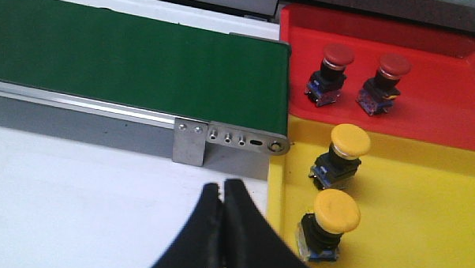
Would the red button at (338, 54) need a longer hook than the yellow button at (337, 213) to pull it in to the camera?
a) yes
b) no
a

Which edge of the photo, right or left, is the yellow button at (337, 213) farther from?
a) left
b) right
a

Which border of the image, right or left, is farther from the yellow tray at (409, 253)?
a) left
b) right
a

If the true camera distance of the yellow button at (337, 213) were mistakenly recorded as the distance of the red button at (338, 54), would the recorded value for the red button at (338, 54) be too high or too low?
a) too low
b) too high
a

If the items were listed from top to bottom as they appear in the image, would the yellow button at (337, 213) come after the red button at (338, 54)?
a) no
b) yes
b

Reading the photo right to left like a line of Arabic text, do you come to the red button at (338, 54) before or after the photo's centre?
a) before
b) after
a

